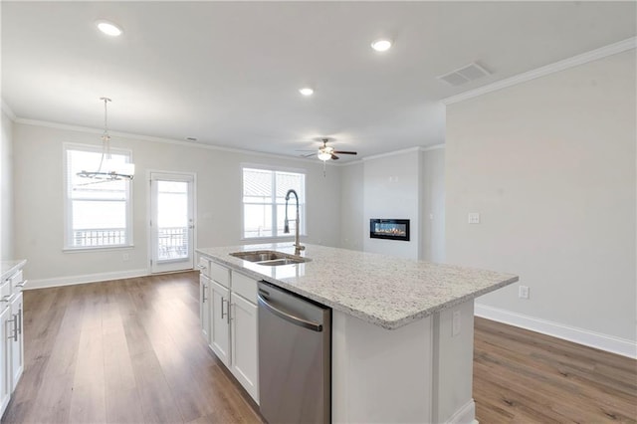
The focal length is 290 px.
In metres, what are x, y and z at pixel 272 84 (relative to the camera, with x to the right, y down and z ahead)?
(-0.52, -1.45, 3.34)

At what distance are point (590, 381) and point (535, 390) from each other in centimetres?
49

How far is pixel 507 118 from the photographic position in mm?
3250

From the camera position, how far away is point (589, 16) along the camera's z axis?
2.17 meters

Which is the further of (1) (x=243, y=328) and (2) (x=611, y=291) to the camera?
(2) (x=611, y=291)

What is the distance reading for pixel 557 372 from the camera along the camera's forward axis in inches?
89.1

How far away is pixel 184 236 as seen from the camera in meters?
6.16

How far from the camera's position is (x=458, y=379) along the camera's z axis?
64.6 inches

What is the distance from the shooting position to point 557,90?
2898mm

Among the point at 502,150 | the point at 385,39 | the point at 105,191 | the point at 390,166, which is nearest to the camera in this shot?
the point at 385,39

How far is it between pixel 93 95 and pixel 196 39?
83.6 inches

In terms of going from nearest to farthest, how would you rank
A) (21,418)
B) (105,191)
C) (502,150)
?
(21,418), (502,150), (105,191)

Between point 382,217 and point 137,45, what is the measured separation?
611cm

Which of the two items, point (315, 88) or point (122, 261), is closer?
point (315, 88)

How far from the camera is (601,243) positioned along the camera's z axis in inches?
104

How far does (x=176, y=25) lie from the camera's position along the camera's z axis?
2.28m

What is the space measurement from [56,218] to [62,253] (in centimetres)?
59

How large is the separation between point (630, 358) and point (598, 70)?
99.2 inches

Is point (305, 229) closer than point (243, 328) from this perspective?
No

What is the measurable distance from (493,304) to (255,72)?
3.67 metres

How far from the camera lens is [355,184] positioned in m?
8.45

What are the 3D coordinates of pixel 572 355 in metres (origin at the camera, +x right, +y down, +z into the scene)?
(2.19, 1.24, 2.53)

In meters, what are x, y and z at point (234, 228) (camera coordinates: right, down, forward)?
(-1.95, 0.38, 6.81)
